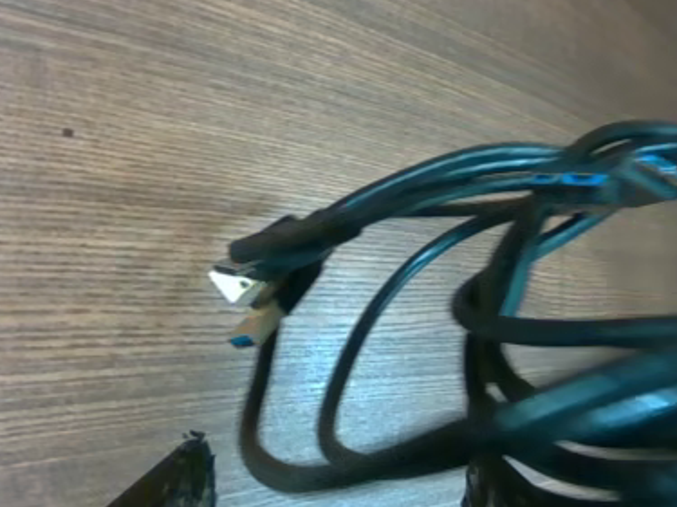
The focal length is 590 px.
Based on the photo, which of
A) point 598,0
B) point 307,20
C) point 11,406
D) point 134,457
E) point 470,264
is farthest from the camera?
point 598,0

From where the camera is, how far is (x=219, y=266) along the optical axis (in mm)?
225

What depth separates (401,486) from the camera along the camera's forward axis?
10.75 inches

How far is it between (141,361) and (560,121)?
31.4 cm

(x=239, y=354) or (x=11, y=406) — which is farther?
(x=239, y=354)

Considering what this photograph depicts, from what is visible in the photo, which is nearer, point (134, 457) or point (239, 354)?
point (134, 457)

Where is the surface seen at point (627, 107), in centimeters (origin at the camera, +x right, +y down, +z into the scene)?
(22.6, -11.4, 45.5)

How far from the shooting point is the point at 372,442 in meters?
0.265

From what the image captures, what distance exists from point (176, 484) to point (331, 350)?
0.183 m

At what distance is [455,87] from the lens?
1.071 feet

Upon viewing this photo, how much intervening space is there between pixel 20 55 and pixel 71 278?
0.243 feet

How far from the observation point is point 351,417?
25.9cm

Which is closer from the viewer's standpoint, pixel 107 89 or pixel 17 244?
pixel 17 244

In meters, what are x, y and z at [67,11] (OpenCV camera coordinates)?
(-0.092, -0.082, 0.202)

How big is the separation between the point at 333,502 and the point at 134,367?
106 mm

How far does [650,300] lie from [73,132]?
16.66 inches

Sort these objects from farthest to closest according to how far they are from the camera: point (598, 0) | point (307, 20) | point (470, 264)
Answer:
1. point (598, 0)
2. point (470, 264)
3. point (307, 20)

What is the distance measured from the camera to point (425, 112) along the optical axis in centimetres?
30.8

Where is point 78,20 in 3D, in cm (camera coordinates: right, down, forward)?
(-9.0, -8.0, 20.4)

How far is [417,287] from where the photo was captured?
0.961 feet

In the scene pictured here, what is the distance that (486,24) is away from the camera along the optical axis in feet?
1.149

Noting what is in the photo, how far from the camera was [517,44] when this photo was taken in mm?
369

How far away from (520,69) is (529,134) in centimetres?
4.1
